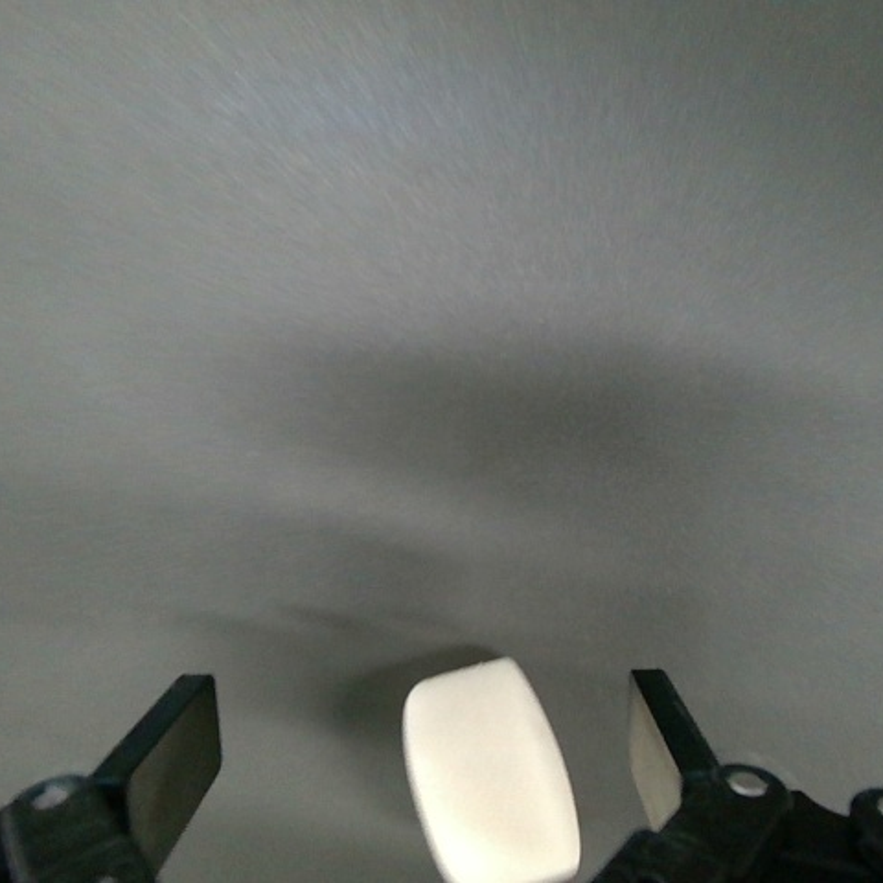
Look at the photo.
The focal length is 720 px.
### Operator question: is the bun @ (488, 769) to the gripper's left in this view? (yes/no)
No.

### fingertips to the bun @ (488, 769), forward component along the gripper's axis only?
Roughly 19 millimetres ahead of the tips.

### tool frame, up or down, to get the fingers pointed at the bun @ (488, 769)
It's down in the gripper's frame.

